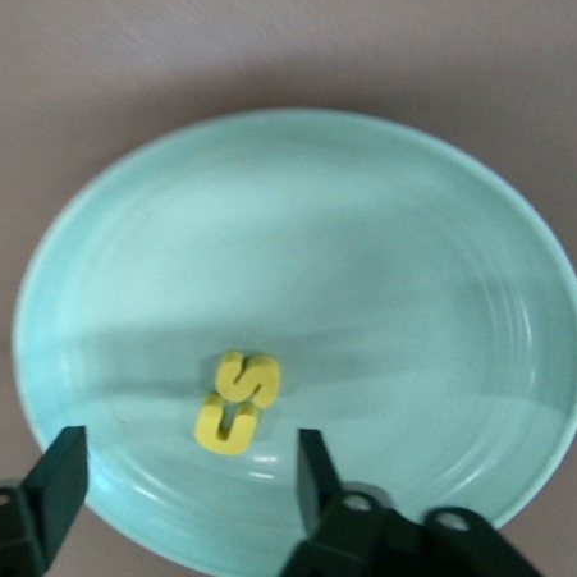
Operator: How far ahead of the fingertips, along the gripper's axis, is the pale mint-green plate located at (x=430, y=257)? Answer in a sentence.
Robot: Along where the gripper points, the separation between its tips and the pale mint-green plate located at (x=430, y=257) is 1.5 cm.
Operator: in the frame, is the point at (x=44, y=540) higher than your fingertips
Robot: No.
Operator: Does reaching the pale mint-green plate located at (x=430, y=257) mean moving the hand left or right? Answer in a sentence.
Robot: With the gripper as reference, the pale mint-green plate located at (x=430, y=257) sits to the right.
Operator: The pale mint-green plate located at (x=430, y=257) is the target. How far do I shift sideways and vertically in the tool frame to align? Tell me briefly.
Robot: It's 8.1 cm to the right and 6.3 cm up.
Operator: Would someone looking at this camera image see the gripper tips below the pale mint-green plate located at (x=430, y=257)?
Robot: Yes.
